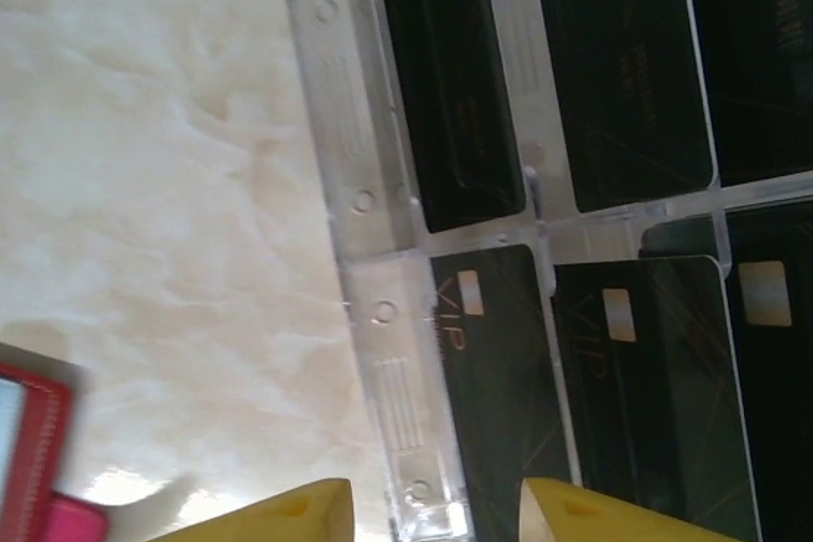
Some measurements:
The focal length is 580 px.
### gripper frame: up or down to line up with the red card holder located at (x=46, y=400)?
down

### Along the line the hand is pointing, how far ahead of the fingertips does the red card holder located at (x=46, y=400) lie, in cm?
9.0

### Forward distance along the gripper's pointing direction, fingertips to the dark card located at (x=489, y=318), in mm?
53

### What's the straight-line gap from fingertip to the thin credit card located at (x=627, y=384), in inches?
1.7

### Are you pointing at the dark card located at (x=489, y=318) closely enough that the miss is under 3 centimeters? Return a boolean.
True

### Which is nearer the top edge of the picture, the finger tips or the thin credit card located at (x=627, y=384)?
The thin credit card located at (x=627, y=384)

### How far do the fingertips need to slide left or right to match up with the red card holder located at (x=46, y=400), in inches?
5.2 to the left

